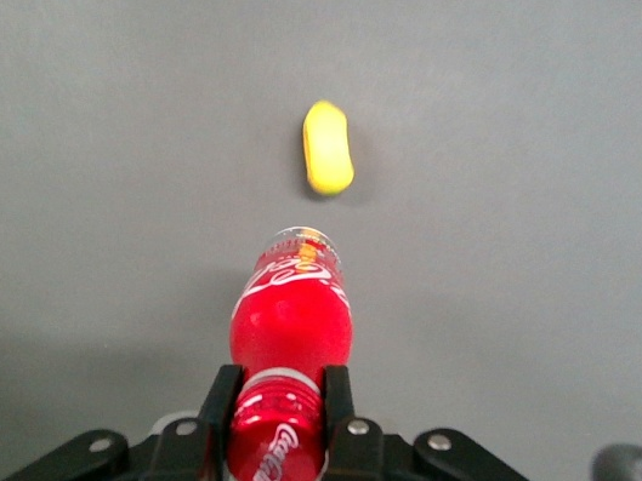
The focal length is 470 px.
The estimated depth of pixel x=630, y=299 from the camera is 51 centimeters.
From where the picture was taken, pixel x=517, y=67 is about 47 centimeters away.
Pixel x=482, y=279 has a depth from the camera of 49 centimeters.
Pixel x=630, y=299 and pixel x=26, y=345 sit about 63 centimeters from each other.
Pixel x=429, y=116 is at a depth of 47 centimeters.
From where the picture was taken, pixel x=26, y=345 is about 46 centimeters away.
